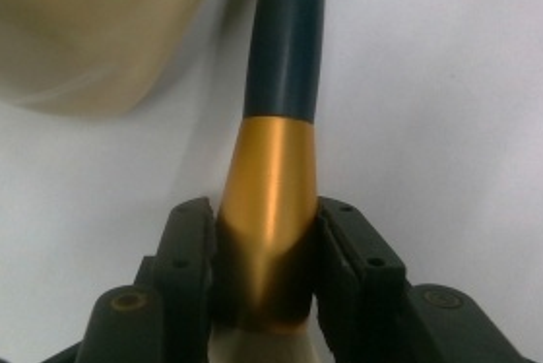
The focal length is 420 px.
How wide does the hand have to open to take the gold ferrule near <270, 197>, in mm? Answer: roughly 18 mm
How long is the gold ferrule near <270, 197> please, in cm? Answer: I make the gold ferrule near <270, 197> about 4.1 cm.
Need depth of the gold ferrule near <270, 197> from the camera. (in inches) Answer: Somewhere near 3.1 in.
